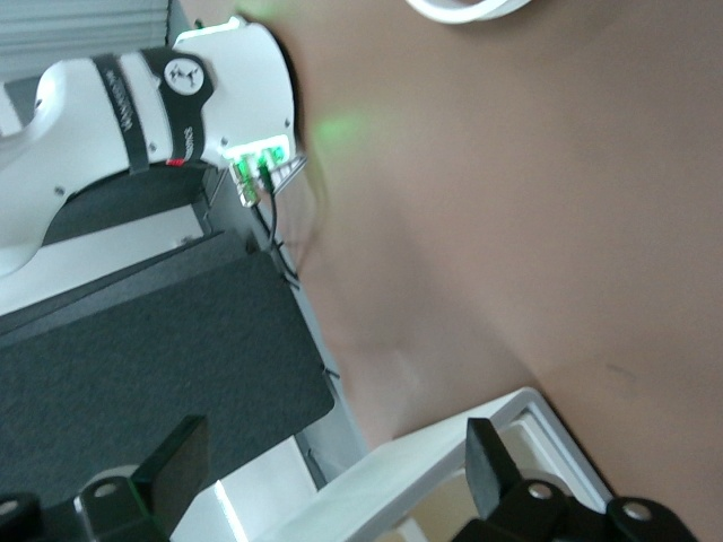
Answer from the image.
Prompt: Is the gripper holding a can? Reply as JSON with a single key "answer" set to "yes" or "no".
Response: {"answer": "no"}

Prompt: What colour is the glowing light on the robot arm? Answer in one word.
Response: Green

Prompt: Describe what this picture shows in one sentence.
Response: A white robot arm with black bands and a glowing green light sits beside dark grey panels and a plain brownish surface, with a white open container and black gripper parts at the bottom.

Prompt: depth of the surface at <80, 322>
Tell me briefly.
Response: Roughly 2.377 meters.

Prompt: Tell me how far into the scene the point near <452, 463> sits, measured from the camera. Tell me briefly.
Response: Estimated at 0.313 meters.

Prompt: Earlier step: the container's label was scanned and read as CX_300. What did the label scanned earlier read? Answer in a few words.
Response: It read CX_300.

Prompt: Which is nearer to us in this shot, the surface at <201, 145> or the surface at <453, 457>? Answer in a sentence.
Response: That's the surface at <453, 457>.

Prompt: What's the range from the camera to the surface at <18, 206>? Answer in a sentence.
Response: It's 0.390 meters away.

